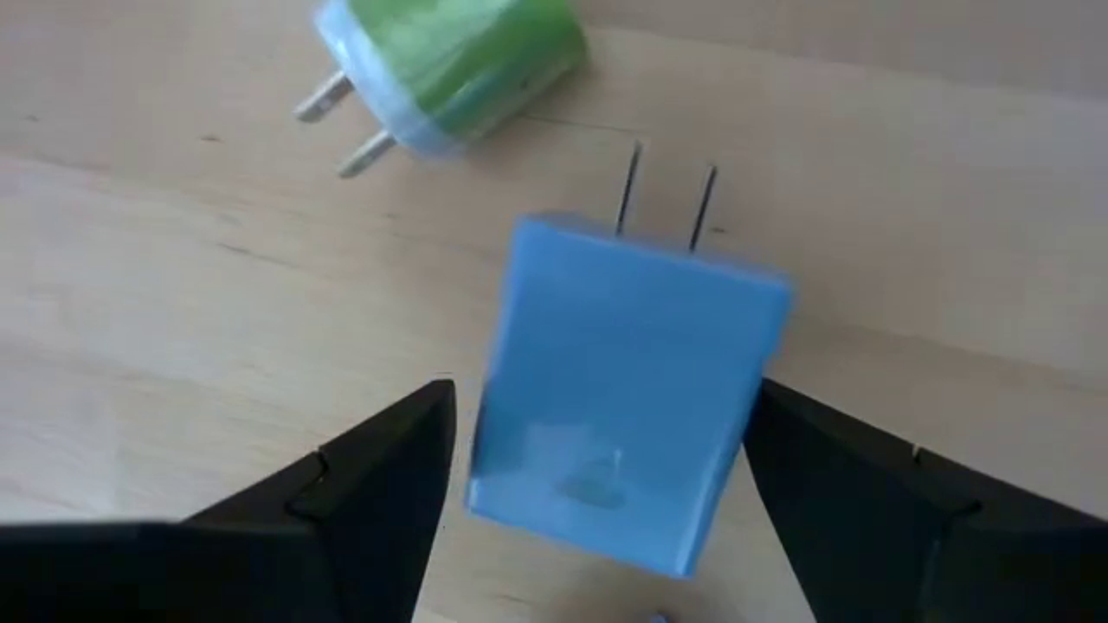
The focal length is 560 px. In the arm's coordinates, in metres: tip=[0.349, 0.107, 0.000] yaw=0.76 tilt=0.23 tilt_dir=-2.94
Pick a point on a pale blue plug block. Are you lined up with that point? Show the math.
Pale blue plug block: at (632, 321)
Where the gripper would land: (606, 403)
Error right in the image ≈ 0.005 m
Error up in the image ≈ 0.021 m
Image right, in the arm's axes = (cos(yaw), sin(yaw)) = (cos(0.76), sin(0.76)) = (0.725, 0.689)
Image up, in the arm's axes = (-sin(yaw), cos(yaw)) = (-0.689, 0.725)
Move = error right × image right + error up × image up = 0.005 × (0.725, 0.689) + 0.021 × (-0.689, 0.725) = (-0.011, 0.019) m
New position = tip + move = (0.349, 0.107) + (-0.011, 0.019) = (0.338, 0.126) m
Length of the move = √((-0.011)² + 0.019²) = 0.022 m
Lined up (within 0.02 m)? 0.022 ≥ 0.02, so no
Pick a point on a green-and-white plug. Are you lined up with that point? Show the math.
Green-and-white plug: at (459, 63)
Where the gripper would land: (606, 403)
Error right in the image ≈ -0.023 m
Error up in the image ≈ 0.060 m
Image right, in the arm's axes = (cos(yaw), sin(yaw)) = (cos(0.76), sin(0.76)) = (0.725, 0.689)
Image up, in the arm's axes = (-sin(yaw), cos(yaw)) = (-0.689, 0.725)
Move = error right × image right + error up × image up = -0.023 × (0.725, 0.689) + 0.060 × (-0.689, 0.725) = (-0.058, 0.028) m
New position = tip + move = (0.349, 0.107) + (-0.058, 0.028) = (0.291, 0.135) m
Length of the move = √((-0.058)² + 0.028²) = 0.064 m
Lined up (within 0.02 m)? 0.064 ≥ 0.02, so no
